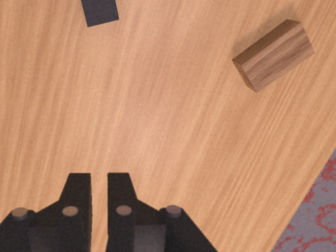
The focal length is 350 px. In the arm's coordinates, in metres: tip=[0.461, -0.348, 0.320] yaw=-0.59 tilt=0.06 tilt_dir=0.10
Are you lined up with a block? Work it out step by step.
Block: at (99, 8)
Spot straight below the gripper: (92, 54)
Error right in the image ~ 0.008 m
Error up in the image ~ 0.049 m
Image right, in the arm's axes = (cos(yaw), sin(yaw)) = (cos(-0.59), sin(-0.59)) = (0.831, -0.556)
Image up, in the arm's axes = (-sin(yaw), cos(yaw)) = (0.556, 0.831)
Move = error right * image right + error up * image up = 0.008 * (0.831, -0.556) + 0.049 * (0.556, 0.831) = (0.034, 0.036) m
New position = tip + move = (0.461, -0.348) + (0.034, 0.036) = (0.495, -0.312) m
Distance to move = sqrt(0.034**2 + 0.036**2) = 0.050 m
Lined up (within 0.02 m)? 0.050 >= 0.02, so no
